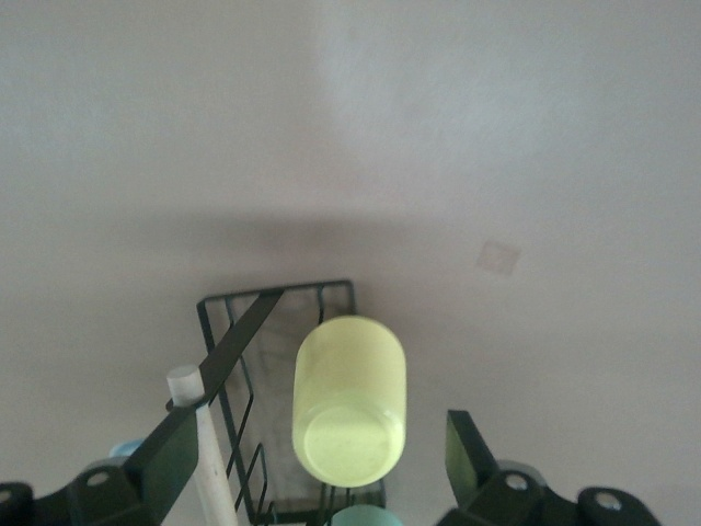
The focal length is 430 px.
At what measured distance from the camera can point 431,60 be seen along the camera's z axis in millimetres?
309

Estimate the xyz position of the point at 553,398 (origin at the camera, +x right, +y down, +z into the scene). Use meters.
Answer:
(0.173, 0.116, 0.364)

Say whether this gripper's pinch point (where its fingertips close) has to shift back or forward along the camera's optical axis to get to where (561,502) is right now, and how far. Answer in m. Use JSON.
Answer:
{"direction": "back", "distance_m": 0.059}

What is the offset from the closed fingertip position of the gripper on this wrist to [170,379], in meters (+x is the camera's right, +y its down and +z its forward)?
(-0.068, -0.010, 0.018)

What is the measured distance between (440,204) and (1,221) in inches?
14.62

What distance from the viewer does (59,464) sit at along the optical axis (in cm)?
41.4

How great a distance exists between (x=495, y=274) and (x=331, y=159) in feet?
0.526

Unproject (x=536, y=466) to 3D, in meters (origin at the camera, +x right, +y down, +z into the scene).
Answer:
(0.165, 0.182, 0.380)

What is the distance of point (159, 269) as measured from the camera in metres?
0.360

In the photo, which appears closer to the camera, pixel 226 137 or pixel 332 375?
pixel 332 375

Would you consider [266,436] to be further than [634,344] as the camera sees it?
Yes

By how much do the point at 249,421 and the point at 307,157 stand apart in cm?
24.3

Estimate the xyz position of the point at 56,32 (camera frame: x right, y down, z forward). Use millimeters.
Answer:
(-227, -177, 321)

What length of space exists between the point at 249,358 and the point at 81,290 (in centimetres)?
15.9

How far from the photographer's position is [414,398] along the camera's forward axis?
1.222ft

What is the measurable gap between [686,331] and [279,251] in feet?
1.114

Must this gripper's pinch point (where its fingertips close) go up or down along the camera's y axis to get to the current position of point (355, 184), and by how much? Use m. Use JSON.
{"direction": "up", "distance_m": 0.123}

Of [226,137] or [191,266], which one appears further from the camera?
[191,266]

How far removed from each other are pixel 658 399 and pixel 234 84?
43.4 centimetres

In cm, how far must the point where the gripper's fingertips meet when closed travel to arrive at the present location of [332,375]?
6.4

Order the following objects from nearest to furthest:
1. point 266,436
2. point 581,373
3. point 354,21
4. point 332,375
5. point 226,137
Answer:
point 332,375 < point 354,21 < point 226,137 < point 581,373 < point 266,436

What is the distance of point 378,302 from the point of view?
0.355 meters

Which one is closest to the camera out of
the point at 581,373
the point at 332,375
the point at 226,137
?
the point at 332,375

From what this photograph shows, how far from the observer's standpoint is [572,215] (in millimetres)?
328

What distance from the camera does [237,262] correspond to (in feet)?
1.163

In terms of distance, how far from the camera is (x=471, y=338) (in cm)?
35.6

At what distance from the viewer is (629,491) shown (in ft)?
1.246
